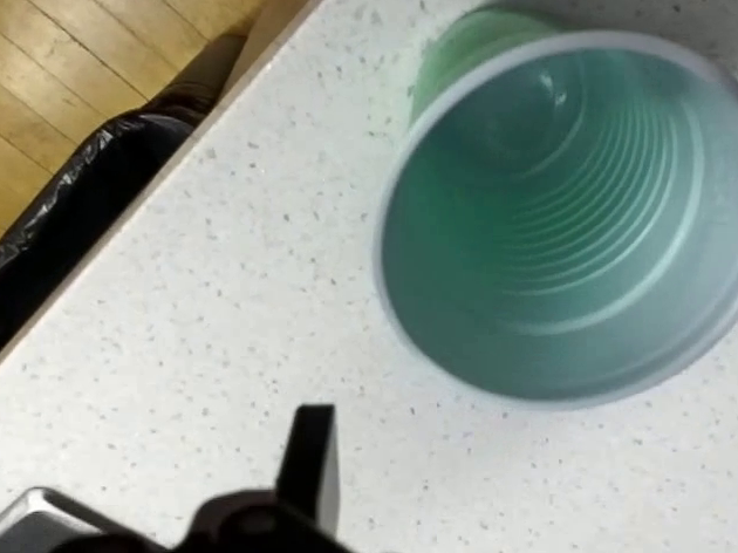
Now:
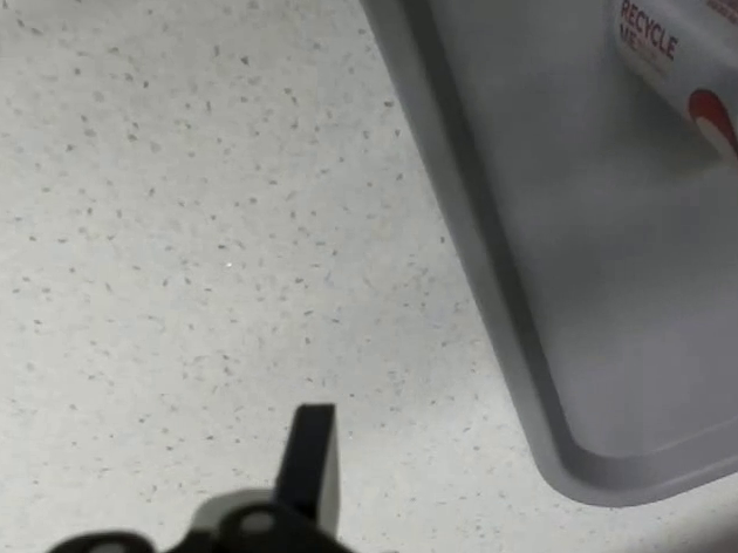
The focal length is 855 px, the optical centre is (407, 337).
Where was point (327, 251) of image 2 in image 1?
out of view
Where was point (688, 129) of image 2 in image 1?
out of view
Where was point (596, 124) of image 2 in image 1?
out of view
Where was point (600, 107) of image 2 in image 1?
out of view
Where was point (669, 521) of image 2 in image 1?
out of view
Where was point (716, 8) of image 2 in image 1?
out of view
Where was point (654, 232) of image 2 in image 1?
out of view
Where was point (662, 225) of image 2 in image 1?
out of view
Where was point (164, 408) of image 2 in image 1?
out of view
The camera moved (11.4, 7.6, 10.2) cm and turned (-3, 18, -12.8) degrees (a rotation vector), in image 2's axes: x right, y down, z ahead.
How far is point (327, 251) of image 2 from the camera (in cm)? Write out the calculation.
In image 1: out of view, so can't triangulate
Depth ≈ 32.2 cm
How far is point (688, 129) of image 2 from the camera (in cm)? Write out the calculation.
In image 1: out of view, so can't triangulate
Depth ≈ 31.7 cm
